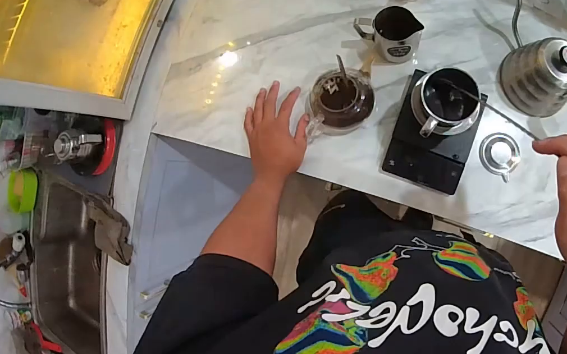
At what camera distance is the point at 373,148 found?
57.2 centimetres

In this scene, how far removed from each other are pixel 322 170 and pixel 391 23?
273mm

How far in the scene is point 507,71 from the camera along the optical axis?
48.3cm

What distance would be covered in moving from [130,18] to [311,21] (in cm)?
36.5

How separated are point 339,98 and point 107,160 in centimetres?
53.8

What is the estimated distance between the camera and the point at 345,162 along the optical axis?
1.921 ft

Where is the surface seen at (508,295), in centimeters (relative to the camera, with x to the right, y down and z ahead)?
(23.1, 11.9, 28.8)

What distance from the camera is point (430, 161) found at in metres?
0.53

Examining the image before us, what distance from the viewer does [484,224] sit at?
51.4 cm

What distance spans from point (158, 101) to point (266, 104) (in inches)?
10.60

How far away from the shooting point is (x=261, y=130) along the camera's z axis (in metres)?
0.60

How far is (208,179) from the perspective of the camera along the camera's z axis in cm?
105.9

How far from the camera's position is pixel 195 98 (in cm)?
68.9

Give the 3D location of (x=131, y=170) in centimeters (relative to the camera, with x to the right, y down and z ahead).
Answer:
(-35.0, -2.8, 74.0)

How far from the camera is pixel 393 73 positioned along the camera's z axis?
1.824ft

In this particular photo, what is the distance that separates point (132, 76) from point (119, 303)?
1.724 ft

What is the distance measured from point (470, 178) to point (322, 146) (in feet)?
0.85

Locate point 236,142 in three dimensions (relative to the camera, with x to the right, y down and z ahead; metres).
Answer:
(-0.090, -0.066, 0.654)
